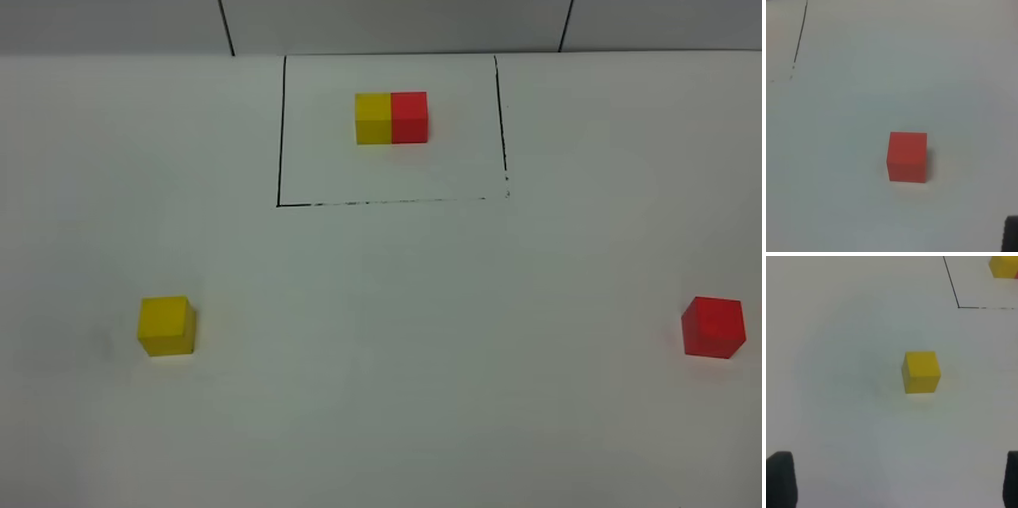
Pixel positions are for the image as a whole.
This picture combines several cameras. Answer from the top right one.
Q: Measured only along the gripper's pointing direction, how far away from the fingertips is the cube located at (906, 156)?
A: 24.1 centimetres
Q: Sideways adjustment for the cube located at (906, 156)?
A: 4.9 centimetres right
